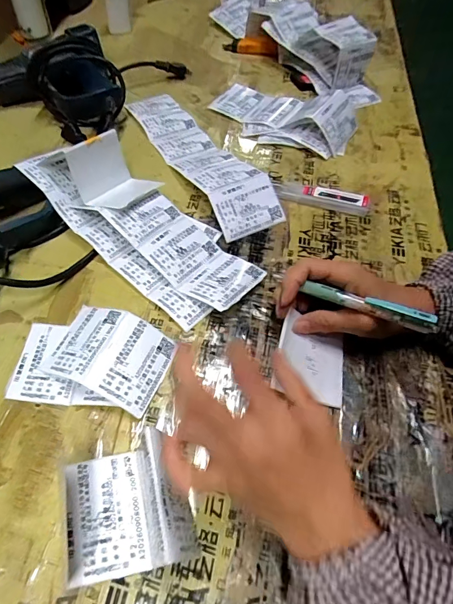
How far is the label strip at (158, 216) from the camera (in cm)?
42.8
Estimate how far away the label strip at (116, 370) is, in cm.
35.8
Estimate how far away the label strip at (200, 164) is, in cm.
53.3
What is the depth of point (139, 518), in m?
0.238
